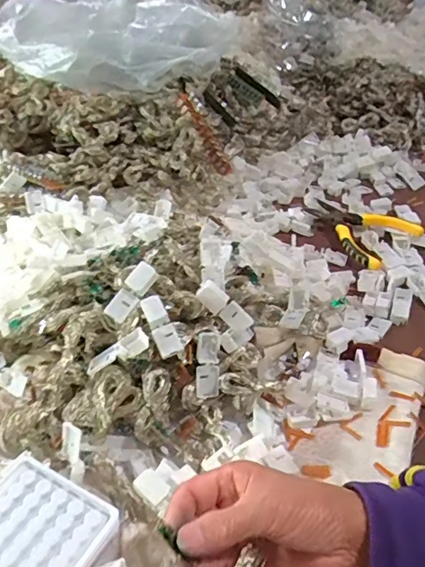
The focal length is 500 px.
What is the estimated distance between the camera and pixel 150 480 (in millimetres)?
370

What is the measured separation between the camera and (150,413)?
0.41 metres

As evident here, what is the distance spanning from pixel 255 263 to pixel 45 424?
0.28 metres

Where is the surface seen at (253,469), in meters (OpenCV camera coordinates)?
(0.026, 0.119, 0.317)

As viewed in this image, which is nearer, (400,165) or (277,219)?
(277,219)

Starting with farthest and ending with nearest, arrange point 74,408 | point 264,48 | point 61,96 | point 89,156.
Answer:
point 264,48 > point 61,96 > point 89,156 > point 74,408

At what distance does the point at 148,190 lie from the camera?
2.133 ft

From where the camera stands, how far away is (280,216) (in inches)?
26.56

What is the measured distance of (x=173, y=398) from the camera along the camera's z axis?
43.4 centimetres

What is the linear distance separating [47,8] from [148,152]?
0.933 ft

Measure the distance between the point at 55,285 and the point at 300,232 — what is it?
332mm

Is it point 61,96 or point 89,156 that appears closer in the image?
point 89,156

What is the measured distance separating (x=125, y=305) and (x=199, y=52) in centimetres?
41.1

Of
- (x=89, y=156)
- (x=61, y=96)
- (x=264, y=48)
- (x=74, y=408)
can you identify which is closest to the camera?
(x=74, y=408)

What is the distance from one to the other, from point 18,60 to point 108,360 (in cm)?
49.6

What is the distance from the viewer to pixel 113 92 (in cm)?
68.6

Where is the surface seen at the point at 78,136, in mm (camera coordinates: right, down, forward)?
(-178, -195, 663)

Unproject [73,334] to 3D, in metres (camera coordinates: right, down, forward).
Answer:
(-0.118, 0.043, 0.426)

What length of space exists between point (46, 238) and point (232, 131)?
34.4 cm

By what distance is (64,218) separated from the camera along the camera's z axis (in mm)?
567

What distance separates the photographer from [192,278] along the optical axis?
0.44 metres

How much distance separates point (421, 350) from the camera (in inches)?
19.44

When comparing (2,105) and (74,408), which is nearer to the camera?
(74,408)
